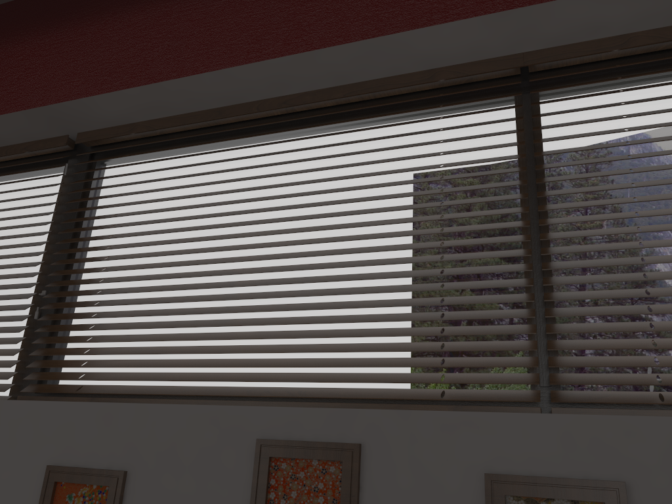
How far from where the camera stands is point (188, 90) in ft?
5.55

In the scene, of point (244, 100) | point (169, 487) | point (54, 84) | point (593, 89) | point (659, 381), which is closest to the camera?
point (169, 487)

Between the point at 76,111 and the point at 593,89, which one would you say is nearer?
the point at 593,89

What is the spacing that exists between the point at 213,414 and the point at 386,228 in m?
0.65

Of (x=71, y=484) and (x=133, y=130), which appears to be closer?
(x=71, y=484)

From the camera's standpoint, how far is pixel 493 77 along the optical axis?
4.96 feet

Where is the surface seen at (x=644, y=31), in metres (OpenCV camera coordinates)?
(0.72, -0.52, 1.36)

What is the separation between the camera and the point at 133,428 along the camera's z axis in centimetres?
118

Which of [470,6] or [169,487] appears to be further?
[470,6]

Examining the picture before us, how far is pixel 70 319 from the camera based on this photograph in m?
1.69

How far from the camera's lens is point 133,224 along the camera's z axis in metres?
1.74

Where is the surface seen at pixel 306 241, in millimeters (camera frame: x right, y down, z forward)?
(-76, -26, 1515)

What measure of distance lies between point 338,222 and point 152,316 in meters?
0.61

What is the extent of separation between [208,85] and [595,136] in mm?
1043

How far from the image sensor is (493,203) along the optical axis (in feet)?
4.71

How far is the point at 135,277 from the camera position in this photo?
1.69 metres

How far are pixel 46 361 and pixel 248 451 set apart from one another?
92 centimetres

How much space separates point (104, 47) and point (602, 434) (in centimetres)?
172

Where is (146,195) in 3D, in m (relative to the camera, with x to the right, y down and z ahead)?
(-0.60, -0.18, 1.86)

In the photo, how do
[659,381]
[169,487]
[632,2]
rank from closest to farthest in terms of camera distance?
[169,487], [659,381], [632,2]

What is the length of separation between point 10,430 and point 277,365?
60cm

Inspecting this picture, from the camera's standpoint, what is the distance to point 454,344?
1.30 m

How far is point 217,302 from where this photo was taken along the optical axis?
162cm
